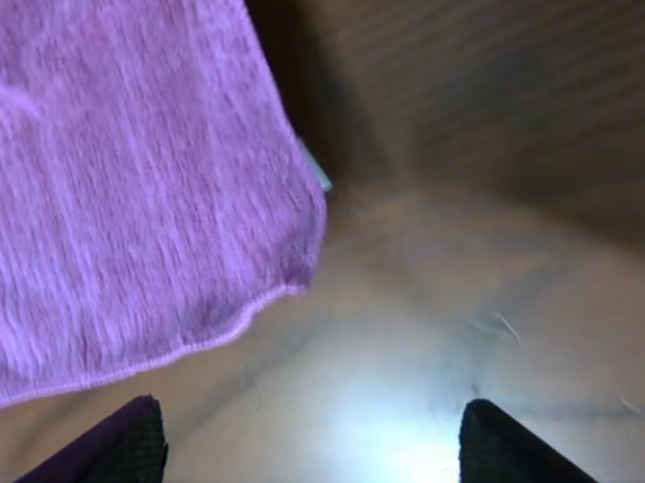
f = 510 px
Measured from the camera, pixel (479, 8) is 15.1 centimeters away.
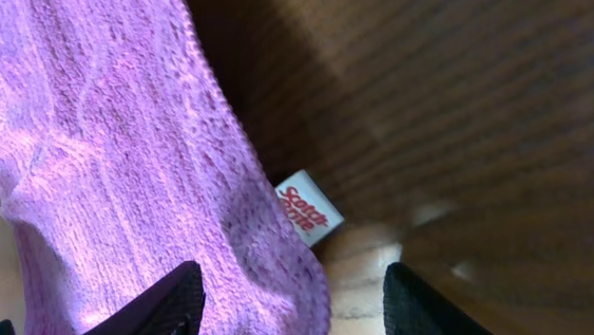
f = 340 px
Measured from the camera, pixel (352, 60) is 9.2 centimeters away.
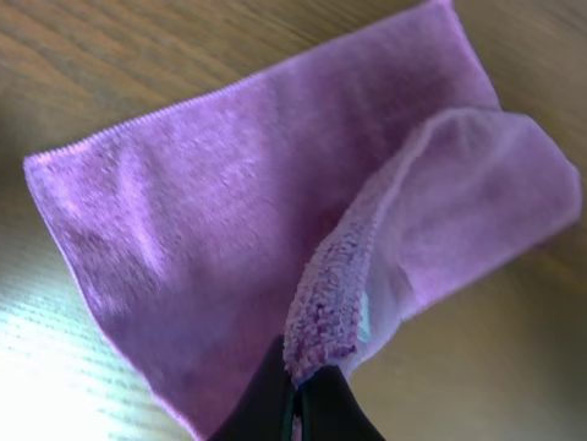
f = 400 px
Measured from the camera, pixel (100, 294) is 22.4 centimeters away.
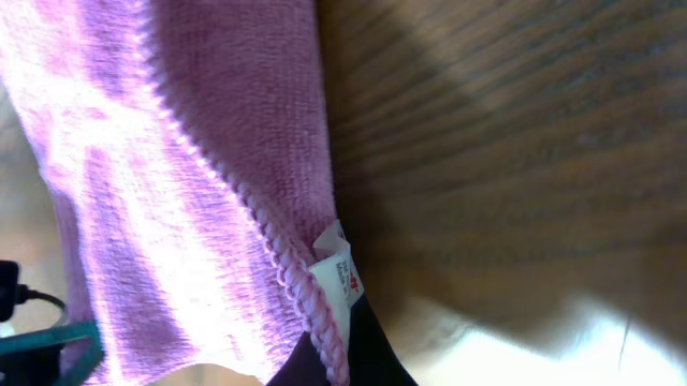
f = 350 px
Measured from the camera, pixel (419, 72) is 7.7 centimeters away.
